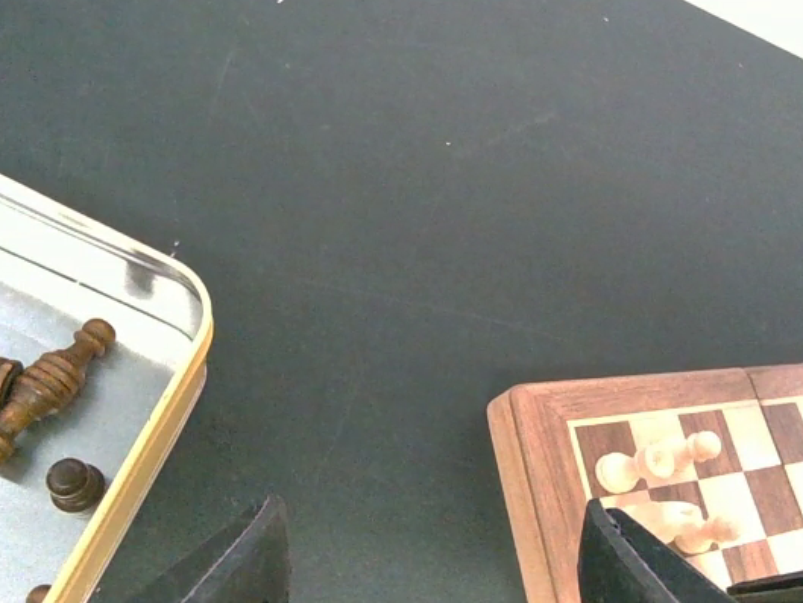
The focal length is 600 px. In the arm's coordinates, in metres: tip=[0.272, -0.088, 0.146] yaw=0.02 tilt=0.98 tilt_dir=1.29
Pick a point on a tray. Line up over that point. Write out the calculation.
Tray: pixel (34, 269)
Where the gripper would land: (283, 590)
Gap right in the image ≈ -0.105 m
Gap up in the image ≈ 0.105 m
Image right, in the arm's axes = (cos(yaw), sin(yaw)) = (cos(0.02), sin(0.02)) = (1.000, 0.020)
Image up, in the arm's axes = (-sin(yaw), cos(yaw)) = (-0.020, 1.000)
Move = gap right · image right + gap up · image up = -0.105 · (1.000, 0.020) + 0.105 · (-0.020, 1.000) = (-0.107, 0.103) m
Target = tip + move = (0.272, -0.088) + (-0.107, 0.103) = (0.165, 0.015) m
Length of the move = √((-0.107)² + 0.103²) = 0.149 m
Lined up before the move (within 0.02 m)? 0.149 ≥ 0.02, so no
